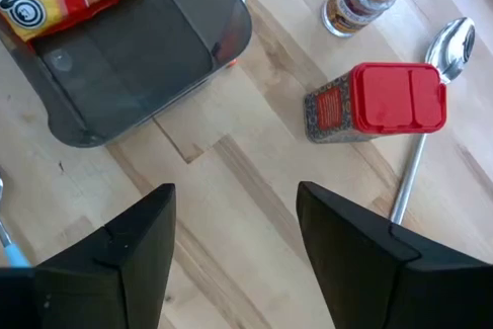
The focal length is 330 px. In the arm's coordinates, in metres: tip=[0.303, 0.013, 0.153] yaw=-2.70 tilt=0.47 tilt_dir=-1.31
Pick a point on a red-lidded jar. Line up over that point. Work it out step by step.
Red-lidded jar: pixel (383, 100)
Spot straight below the gripper: (207, 188)
Offset right in the picture ≈ 0.109 m
Offset up in the picture ≈ 0.058 m
Picture right, in the arm's axes = (cos(yaw), sin(yaw)) = (cos(-2.70), sin(-2.70)) = (-0.904, -0.427)
Picture up, in the arm's axes = (-sin(yaw), cos(yaw)) = (0.427, -0.904)
Move = offset right · picture right + offset up · picture up = 0.109 · (-0.904, -0.427) + 0.058 · (0.427, -0.904) = (-0.074, -0.099) m
Target = tip + move = (0.303, 0.013) + (-0.074, -0.099) = (0.229, -0.086) m
Length of the move = √((-0.074)² + (-0.099)²) = 0.124 m
Lined up before the move (within 0.02 m)? 0.124 ≥ 0.02, so no
